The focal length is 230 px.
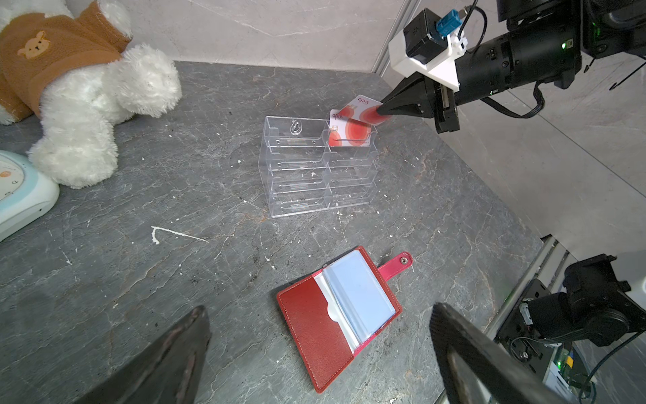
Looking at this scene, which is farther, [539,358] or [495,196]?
[495,196]

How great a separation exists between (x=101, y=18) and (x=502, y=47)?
1.632 ft

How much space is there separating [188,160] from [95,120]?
0.110 meters

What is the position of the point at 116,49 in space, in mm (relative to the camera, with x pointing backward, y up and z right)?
(-320, 188, -293)

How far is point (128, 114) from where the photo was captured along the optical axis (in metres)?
0.339

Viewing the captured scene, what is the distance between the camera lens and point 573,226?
0.561 m

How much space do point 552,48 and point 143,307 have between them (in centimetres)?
48.3

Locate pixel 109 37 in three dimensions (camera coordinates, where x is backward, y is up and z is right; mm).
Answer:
(-312, 199, -296)

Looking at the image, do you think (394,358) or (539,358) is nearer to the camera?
(394,358)

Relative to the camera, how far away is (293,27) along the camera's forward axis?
599 millimetres

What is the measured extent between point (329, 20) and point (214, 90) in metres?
0.391

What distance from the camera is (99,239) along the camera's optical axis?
257 mm

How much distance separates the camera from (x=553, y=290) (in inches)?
18.66

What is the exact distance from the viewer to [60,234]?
0.248 meters

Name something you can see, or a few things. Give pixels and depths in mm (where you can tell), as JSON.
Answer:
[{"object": "clear rack", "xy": [297, 168]}, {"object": "seated card", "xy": [349, 134], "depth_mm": 395}, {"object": "credit card", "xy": [363, 105], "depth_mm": 330}]

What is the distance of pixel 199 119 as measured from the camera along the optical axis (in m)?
0.412

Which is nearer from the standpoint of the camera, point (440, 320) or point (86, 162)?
point (440, 320)

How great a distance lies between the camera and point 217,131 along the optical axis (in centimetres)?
41.0
